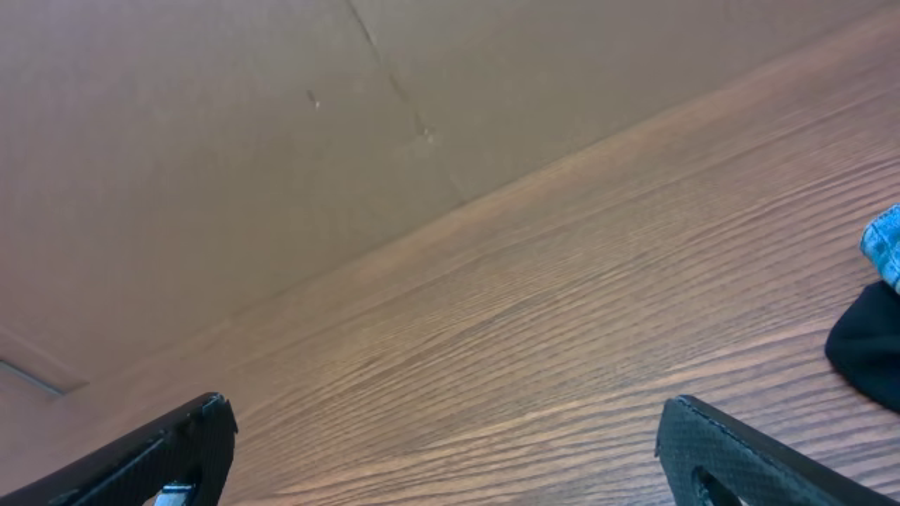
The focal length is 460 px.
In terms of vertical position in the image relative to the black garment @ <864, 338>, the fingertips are further down.
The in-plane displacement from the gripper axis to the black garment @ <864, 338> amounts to 20.5 centimeters to the right and 6.0 centimeters down.
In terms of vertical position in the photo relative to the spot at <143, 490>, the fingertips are further up.
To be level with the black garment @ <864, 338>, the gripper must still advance 11.4 centimeters.
